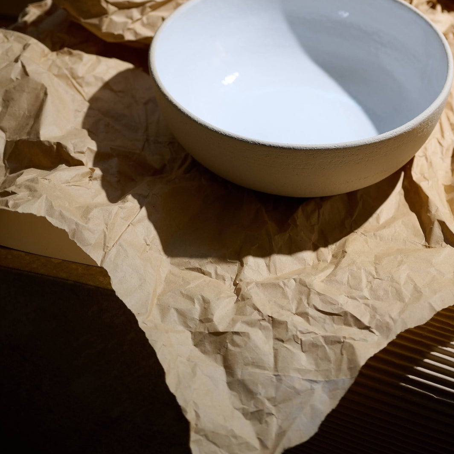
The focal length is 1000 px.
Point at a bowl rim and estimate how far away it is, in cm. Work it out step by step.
Location: (306, 147)
Endpoints: (150, 50), (451, 80)
Size in pixels = √((451 − 150)² + (80 − 50)²) = 302 px
Real size ≈ 18.3 cm
Depth = focal length × real size ÷ size in pixels = 1000 × 18.3 ÷ 302 = 60.6 cm
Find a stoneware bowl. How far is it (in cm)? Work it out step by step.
Location: (301, 81)
Endpoints: (150, 70), (448, 89)
Size in pixels = √((448 − 150)² + (89 − 70)²) = 299 px
Real size ≈ 21.4 cm
Depth = focal length × real size ÷ size in pixels = 1000 × 21.4 ÷ 299 = 71.6 cm
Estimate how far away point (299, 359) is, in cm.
56.1
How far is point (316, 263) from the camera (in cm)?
61.6
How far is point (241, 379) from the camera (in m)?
0.556
